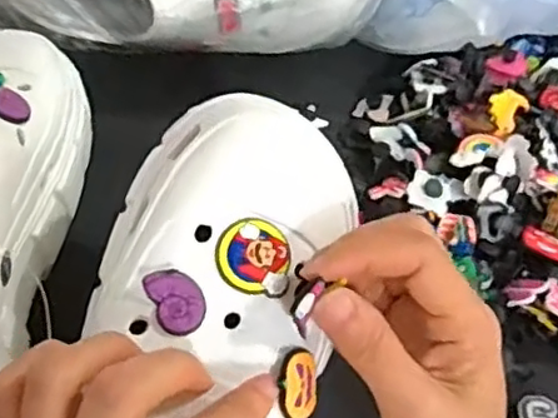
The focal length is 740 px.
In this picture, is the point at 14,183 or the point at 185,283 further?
the point at 14,183

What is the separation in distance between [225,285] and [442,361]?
0.088 m

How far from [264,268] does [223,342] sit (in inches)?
1.31

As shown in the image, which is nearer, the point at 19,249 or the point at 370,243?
the point at 370,243

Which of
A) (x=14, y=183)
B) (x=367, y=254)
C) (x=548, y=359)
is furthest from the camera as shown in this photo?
(x=548, y=359)

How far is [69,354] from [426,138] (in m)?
0.298

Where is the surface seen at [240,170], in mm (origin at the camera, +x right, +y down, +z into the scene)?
(-16, -16, 306)

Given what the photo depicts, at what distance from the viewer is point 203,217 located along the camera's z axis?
0.301 metres

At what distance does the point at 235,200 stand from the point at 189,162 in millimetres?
25

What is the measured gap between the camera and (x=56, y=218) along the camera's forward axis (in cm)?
38.3

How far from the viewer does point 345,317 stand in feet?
0.916

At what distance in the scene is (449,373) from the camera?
0.949ft

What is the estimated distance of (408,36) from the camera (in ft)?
1.660

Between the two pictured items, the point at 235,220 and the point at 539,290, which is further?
the point at 539,290

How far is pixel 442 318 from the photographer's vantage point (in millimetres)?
289

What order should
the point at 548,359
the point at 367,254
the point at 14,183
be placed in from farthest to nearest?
the point at 548,359 > the point at 14,183 > the point at 367,254

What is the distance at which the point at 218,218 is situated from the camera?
30.1 centimetres

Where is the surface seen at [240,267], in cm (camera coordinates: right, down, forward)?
(-1.5, 2.3, 29.4)

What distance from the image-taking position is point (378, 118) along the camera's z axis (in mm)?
499

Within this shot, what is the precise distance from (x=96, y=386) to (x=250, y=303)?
78mm

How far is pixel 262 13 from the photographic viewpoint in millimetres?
454

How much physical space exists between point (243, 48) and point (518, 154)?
0.602 ft

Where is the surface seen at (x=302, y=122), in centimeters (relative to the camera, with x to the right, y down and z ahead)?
(1.0, -3.8, 32.4)
